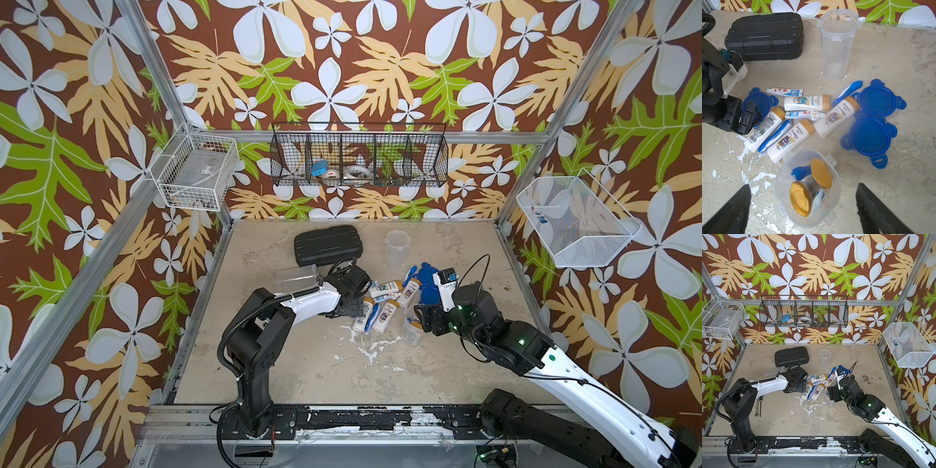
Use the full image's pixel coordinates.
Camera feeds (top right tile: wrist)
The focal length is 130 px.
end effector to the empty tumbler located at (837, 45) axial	0.246 meters
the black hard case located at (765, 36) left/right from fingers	0.114 meters left
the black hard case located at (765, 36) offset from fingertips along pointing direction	0.393 meters
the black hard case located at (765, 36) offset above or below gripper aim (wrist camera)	0.113 meters up
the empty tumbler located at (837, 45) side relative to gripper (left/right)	right
